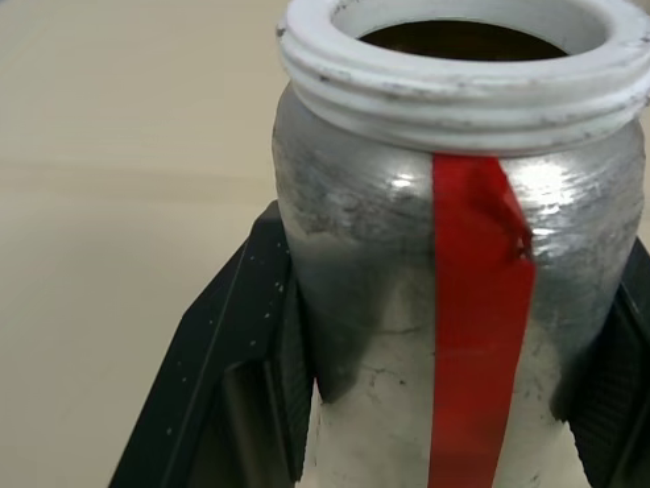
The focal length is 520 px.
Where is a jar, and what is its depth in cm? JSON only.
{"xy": [356, 119], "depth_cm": 5.4}
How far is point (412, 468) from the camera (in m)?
0.071
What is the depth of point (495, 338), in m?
0.058
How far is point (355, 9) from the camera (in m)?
0.065
